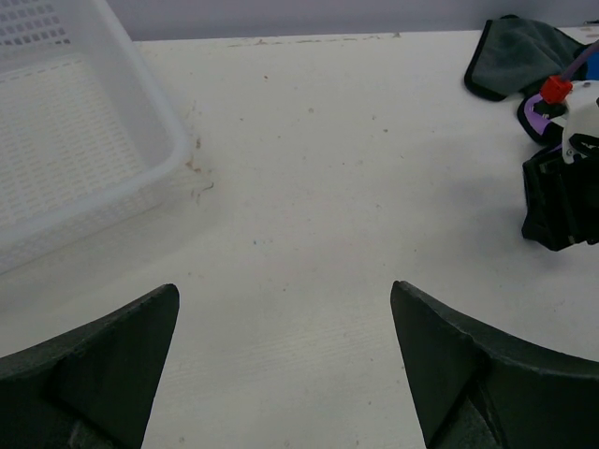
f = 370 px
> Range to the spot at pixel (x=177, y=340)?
354 mm
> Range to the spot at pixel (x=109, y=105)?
467 mm
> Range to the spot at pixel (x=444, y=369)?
96 mm
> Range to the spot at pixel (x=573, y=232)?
357 mm
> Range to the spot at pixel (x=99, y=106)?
464 mm
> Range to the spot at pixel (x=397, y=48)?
594 mm
